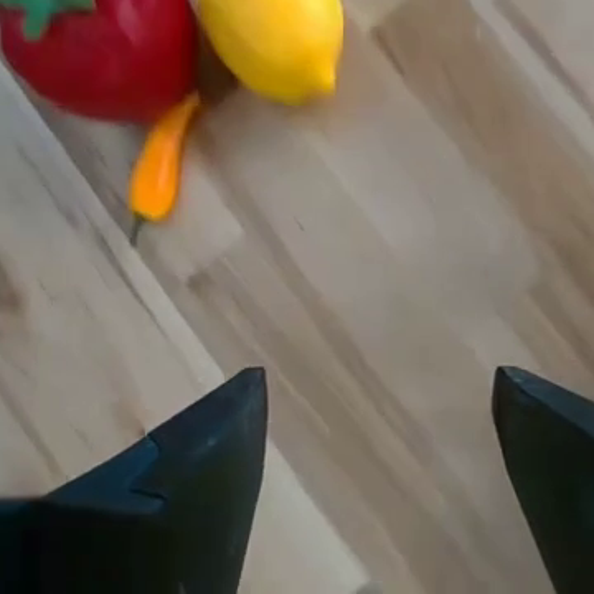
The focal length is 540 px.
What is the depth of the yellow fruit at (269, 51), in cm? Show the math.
True span ≈ 4.4 cm
Edges: (216, 51), (340, 51)
Apparent span = 340 - 216 = 124 px
Depth = focal length × true span / apparent span = 540 × 4.4 / 124 = 19.2 cm
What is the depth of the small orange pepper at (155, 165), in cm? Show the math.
True span ≈ 1.7 cm
Edges: (137, 161), (180, 172)
Apparent span = √((180 - 137)² + (172 - 161)²) = 44 px
Depth = focal length × true span / apparent span = 540 × 1.7 / 44 = 20.9 cm
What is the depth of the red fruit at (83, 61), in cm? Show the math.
True span ≈ 6.1 cm
Edges: (7, 61), (193, 61)
Apparent span = 193 - 7 = 186 px
Depth = focal length × true span / apparent span = 540 × 6.1 / 186 = 17.7 cm
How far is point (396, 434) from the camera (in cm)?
21.1
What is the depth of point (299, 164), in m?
0.218
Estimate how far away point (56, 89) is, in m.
0.180
